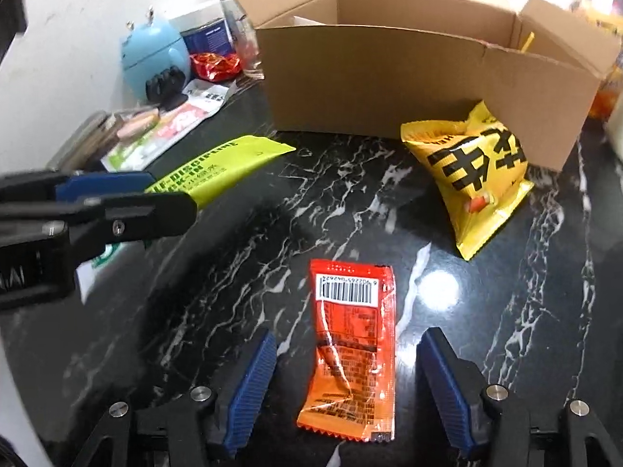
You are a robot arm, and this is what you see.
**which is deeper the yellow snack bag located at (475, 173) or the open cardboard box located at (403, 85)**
The open cardboard box.

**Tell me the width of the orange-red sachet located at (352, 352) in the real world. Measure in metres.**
0.034 metres.

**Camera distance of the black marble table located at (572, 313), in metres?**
0.125 metres.

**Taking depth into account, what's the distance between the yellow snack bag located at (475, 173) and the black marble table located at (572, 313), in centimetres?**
9.2 centimetres.

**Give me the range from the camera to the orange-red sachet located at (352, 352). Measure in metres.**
0.118 metres.

